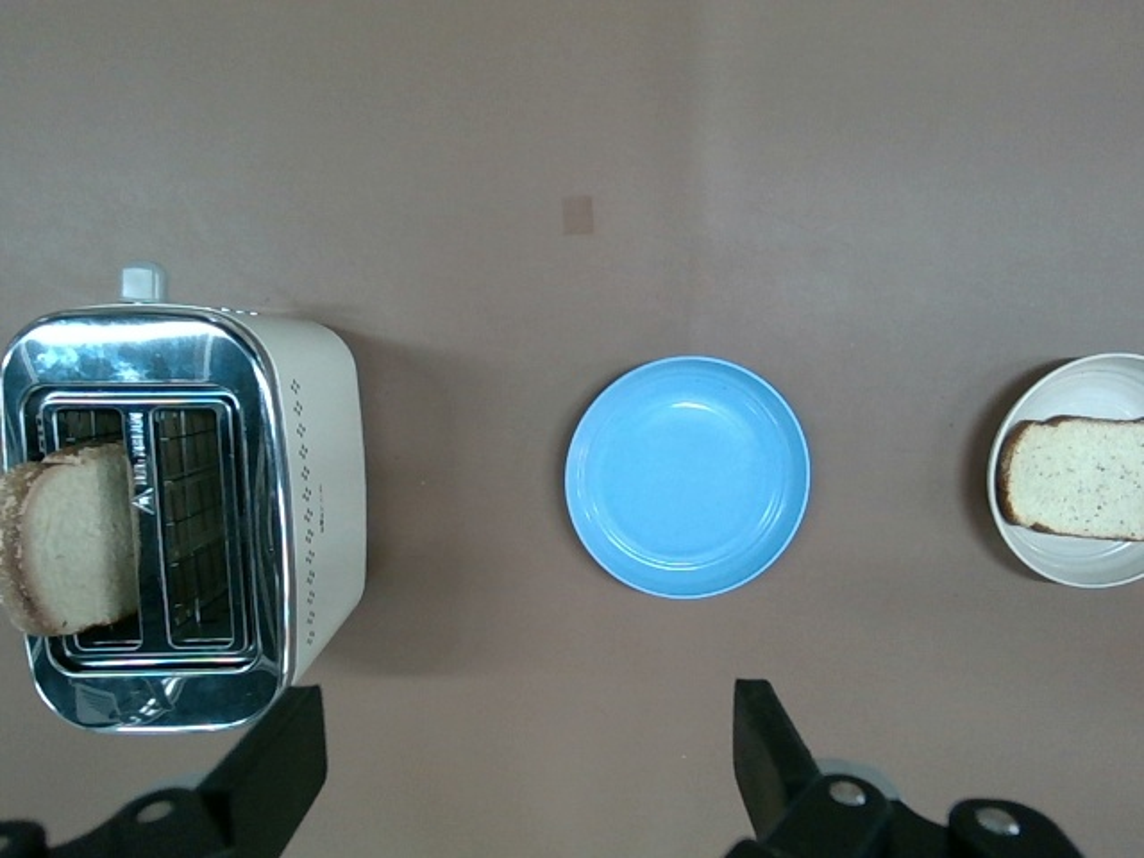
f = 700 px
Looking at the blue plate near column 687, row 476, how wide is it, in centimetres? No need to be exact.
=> Around 20 centimetres
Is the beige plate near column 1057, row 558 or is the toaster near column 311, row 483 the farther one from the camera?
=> The beige plate
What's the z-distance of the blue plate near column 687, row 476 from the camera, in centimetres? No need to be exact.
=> Around 57 centimetres
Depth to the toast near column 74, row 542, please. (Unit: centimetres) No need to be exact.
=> Around 37 centimetres
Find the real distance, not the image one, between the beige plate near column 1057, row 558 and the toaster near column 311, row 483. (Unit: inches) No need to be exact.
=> Around 24 inches
